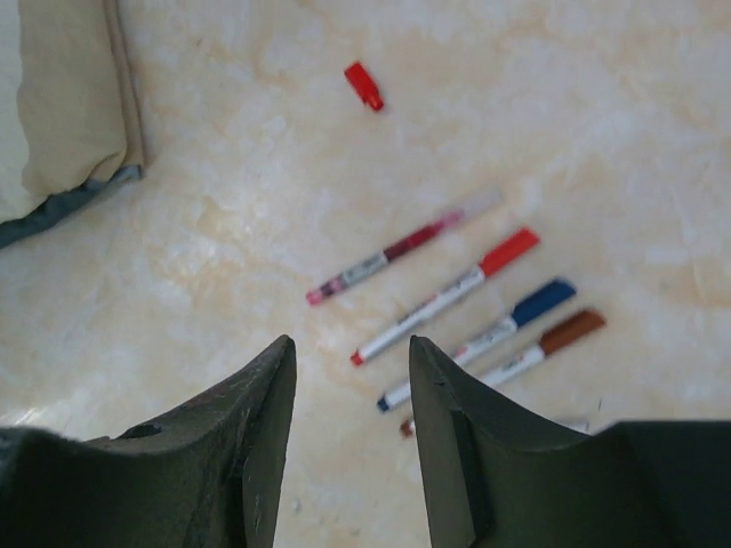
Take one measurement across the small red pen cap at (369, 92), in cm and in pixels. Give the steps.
Physical span ~ 3.5 cm
Opposite edges: (350, 66), (381, 109)
Span in pixels = sqrt((381 - 350)**2 + (109 - 66)**2) = 53 px
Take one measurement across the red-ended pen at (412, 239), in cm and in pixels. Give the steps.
Physical span ~ 14.3 cm
Opposite edges: (307, 299), (499, 191)
Span in pixels = sqrt((499 - 307)**2 + (299 - 191)**2) = 220 px
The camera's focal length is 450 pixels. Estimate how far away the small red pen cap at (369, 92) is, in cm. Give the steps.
Distance from the camera = focal length * physical span / span in pixels = 450 * 3.5 / 53 = 29.7 cm
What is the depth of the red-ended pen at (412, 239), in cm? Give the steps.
Distance from the camera = focal length * physical span / span in pixels = 450 * 14.3 / 220 = 29.2 cm
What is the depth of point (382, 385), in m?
0.293
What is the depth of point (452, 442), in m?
0.081
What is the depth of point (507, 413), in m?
0.079
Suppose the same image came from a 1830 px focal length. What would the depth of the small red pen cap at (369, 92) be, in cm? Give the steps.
Distance from the camera = focal length * physical span / span in pixels = 1830 * 3.5 / 53 = 120.8 cm
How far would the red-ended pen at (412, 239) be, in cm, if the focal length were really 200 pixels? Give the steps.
Distance from the camera = focal length * physical span / span in pixels = 200 * 14.3 / 220 = 13.0 cm
